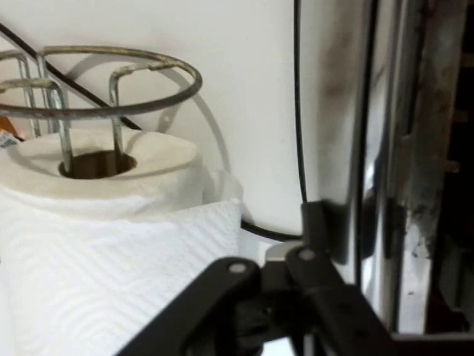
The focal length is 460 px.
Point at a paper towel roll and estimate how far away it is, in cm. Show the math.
Location: (108, 241)
Endpoints: (5, 279), (237, 237)
Span in pixels = √((237 - 5)² + (279 - 237)²) = 236 px
Real span ≈ 13.5 cm
Depth = focal length · real span / span in pixels = 460 · 13.5 / 236 = 26.3 cm
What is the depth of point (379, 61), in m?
0.12
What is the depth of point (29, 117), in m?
0.20
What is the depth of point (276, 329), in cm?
12.1
